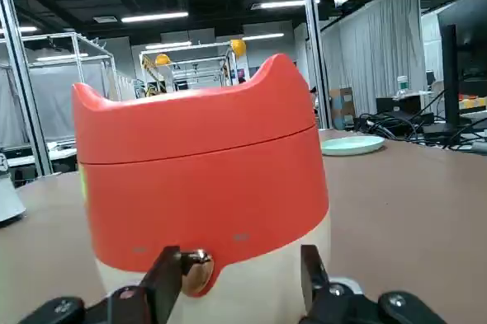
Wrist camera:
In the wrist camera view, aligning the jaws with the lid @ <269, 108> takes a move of one centimetre to the right and seven centimetres up.
